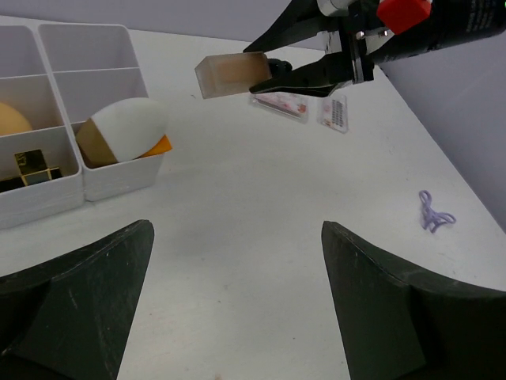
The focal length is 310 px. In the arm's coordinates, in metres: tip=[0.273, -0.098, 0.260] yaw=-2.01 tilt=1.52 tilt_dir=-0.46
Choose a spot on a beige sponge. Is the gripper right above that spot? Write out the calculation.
Beige sponge: at (12, 119)
Where the gripper would land: (160, 332)
Gap right in the picture ≈ -0.190 m
Gap up in the picture ≈ 0.166 m
Picture right, in the arm's axes = (cos(yaw), sin(yaw)) = (cos(-2.01), sin(-2.01)) = (-0.425, -0.905)
Picture up, in the arm's axes = (-sin(yaw), cos(yaw)) = (0.905, -0.425)
Move = gap right × picture right + gap up × picture up = -0.190 × (-0.425, -0.905) + 0.166 × (0.905, -0.425) = (0.231, 0.101) m
Target = tip + move = (0.273, -0.098) + (0.231, 0.101) = (0.504, 0.003) m
Length of the move = √(0.231² + 0.101²) = 0.252 m
Lined up (within 0.02 m)? 0.252 ≥ 0.02, so no
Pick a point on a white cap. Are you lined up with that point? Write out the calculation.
White cap: at (122, 131)
Where the gripper would land: (160, 332)
Gap right in the picture ≈ -0.086 m
Gap up in the picture ≈ 0.171 m
Picture right, in the arm's axes = (cos(yaw), sin(yaw)) = (cos(-2.01), sin(-2.01)) = (-0.425, -0.905)
Picture up, in the arm's axes = (-sin(yaw), cos(yaw)) = (0.905, -0.425)
Move = gap right × picture right + gap up × picture up = -0.086 × (-0.425, -0.905) + 0.171 × (0.905, -0.425) = (0.191, 0.005) m
Target = tip + move = (0.273, -0.098) + (0.191, 0.005) = (0.464, -0.093) m
Length of the move = √(0.191² + 0.005²) = 0.191 m
Lined up (within 0.02 m)? 0.191 ≥ 0.02, so no
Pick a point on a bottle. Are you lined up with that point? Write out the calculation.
Bottle: at (234, 73)
Where the gripper would land: (160, 332)
Gap right in the picture ≈ 0.007 m
Gap up in the picture ≈ 0.194 m
Picture right, in the arm's axes = (cos(yaw), sin(yaw)) = (cos(-2.01), sin(-2.01)) = (-0.425, -0.905)
Picture up, in the arm's axes = (-sin(yaw), cos(yaw)) = (0.905, -0.425)
Move = gap right × picture right + gap up × picture up = 0.007 × (-0.425, -0.905) + 0.194 × (0.905, -0.425) = (0.173, -0.089) m
Target = tip + move = (0.273, -0.098) + (0.173, -0.089) = (0.446, -0.187) m
Length of the move = √(0.173² + (-0.089)²) = 0.195 m
Lined up (within 0.02 m)? 0.195 ≥ 0.02, so no
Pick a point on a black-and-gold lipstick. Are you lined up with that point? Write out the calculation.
Black-and-gold lipstick: at (32, 162)
Where the gripper would land: (160, 332)
Gap right in the picture ≈ -0.151 m
Gap up in the picture ≈ 0.114 m
Picture right, in the arm's axes = (cos(yaw), sin(yaw)) = (cos(-2.01), sin(-2.01)) = (-0.425, -0.905)
Picture up, in the arm's axes = (-sin(yaw), cos(yaw)) = (0.905, -0.425)
Move = gap right × picture right + gap up × picture up = -0.151 × (-0.425, -0.905) + 0.114 × (0.905, -0.425) = (0.167, 0.088) m
Target = tip + move = (0.273, -0.098) + (0.167, 0.088) = (0.440, -0.010) m
Length of the move = √(0.167² + 0.088²) = 0.189 m
Lined up (within 0.02 m)? 0.189 ≥ 0.02, so no
